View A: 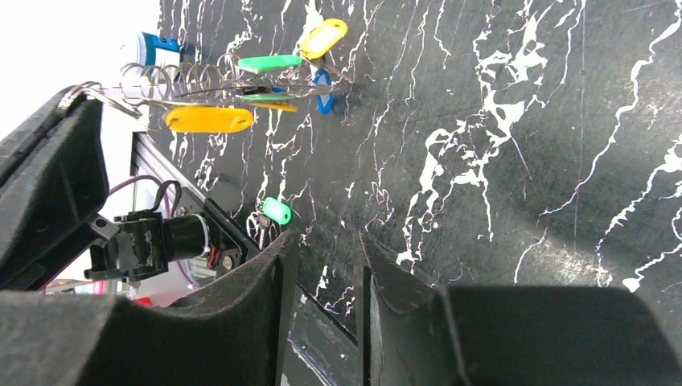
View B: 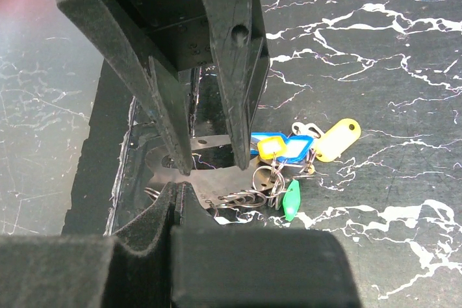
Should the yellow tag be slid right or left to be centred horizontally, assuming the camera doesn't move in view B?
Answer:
left
